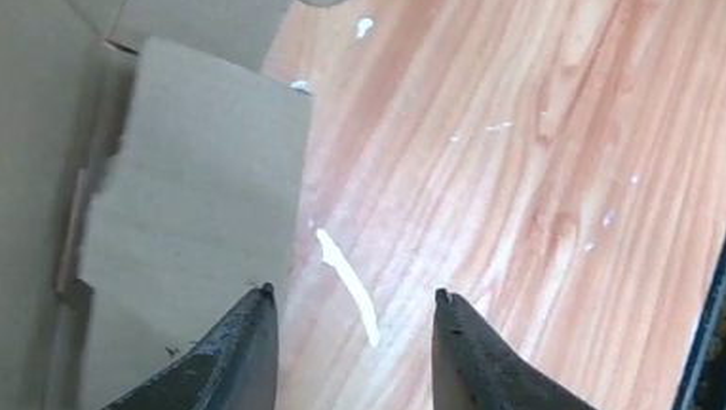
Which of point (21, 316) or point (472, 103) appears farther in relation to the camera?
point (472, 103)

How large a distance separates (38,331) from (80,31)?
0.07m

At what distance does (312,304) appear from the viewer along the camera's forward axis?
213 millimetres

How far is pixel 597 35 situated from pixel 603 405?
0.374 feet

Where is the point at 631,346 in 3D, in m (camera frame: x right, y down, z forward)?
(0.081, 0.043, 0.248)

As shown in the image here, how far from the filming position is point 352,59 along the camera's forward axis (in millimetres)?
226

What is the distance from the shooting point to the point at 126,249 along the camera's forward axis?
178 mm

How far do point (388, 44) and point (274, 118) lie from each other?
4.7cm

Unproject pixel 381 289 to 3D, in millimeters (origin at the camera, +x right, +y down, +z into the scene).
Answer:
(5, 23, 220)

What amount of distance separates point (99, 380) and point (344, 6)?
11.8 centimetres

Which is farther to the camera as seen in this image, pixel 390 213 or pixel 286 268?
pixel 390 213

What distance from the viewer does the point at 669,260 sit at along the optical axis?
257mm

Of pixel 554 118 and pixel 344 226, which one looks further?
pixel 554 118

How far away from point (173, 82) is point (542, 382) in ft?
0.40

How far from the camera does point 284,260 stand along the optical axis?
19.9 cm

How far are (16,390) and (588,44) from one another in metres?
0.19

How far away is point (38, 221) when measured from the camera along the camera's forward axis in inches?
6.84

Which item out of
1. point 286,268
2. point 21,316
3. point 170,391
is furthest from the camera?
point 286,268

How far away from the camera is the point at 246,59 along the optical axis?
0.687 feet

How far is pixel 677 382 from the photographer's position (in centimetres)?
25.3

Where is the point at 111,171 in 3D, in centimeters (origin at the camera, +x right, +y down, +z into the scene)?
(-5.5, -0.7, 18.1)

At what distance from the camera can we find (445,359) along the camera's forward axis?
120mm

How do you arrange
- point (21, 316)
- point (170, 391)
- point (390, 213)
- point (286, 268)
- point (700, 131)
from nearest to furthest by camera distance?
point (170, 391), point (21, 316), point (286, 268), point (390, 213), point (700, 131)
